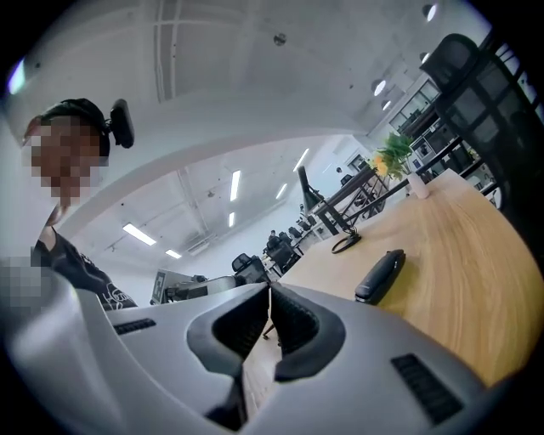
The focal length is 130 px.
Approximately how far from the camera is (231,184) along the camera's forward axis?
9.864 ft

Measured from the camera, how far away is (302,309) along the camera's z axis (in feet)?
0.22

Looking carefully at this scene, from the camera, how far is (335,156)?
14.362 feet

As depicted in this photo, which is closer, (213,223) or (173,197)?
(173,197)

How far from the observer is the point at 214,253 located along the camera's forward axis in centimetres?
459.9

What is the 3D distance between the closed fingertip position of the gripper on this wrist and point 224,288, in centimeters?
8.7

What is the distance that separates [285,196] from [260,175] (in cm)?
167.8

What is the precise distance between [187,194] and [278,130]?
8.579 feet

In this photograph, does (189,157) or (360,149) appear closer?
(189,157)

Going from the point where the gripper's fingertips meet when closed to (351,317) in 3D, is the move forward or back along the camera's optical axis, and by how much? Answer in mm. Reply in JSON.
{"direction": "back", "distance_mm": 54}

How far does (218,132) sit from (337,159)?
4618 millimetres

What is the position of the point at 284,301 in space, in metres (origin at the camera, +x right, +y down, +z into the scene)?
(0.009, 0.061, 0.084)

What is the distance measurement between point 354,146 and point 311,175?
1989 millimetres

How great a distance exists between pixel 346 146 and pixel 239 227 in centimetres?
527.9

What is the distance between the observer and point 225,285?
0.16m

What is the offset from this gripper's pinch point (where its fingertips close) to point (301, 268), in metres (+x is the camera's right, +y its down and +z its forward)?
(0.216, 0.313, 0.773)

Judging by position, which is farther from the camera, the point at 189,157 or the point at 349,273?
the point at 189,157

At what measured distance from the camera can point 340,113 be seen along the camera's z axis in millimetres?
3104

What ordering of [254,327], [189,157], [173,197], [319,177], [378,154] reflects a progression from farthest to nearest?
[319,177] > [173,197] > [189,157] > [378,154] > [254,327]

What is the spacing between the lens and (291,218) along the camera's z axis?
539.4 centimetres

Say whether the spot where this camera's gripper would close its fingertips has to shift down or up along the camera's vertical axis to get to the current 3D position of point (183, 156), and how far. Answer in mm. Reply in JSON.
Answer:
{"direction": "up", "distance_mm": 625}

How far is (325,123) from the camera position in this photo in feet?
7.66

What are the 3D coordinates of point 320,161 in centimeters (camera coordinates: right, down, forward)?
(196.1, -227.5, 476.7)

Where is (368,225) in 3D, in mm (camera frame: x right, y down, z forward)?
(546, 42, 631)

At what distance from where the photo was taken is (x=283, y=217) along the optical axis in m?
5.38

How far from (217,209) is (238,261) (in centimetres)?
317.6

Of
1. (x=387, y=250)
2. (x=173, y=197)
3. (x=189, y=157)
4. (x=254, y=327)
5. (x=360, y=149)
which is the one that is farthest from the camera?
(x=360, y=149)
